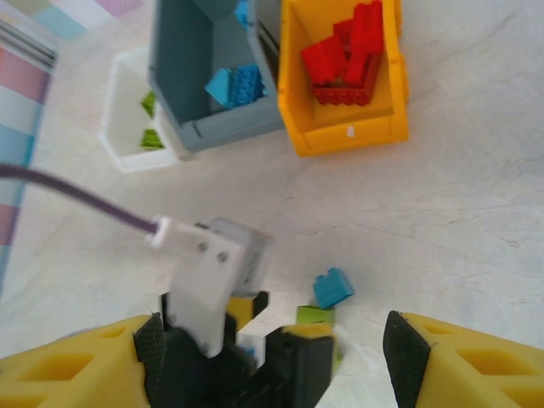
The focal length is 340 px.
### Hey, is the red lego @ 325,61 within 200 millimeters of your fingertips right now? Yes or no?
no

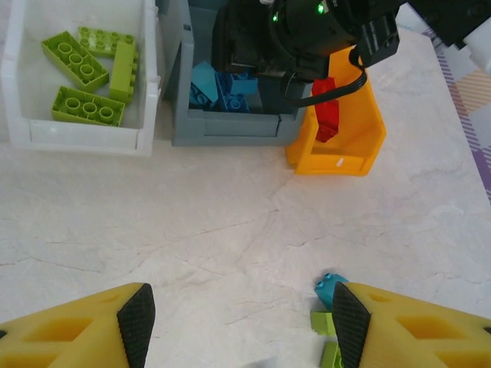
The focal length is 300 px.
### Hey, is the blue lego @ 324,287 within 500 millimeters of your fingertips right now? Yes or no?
yes

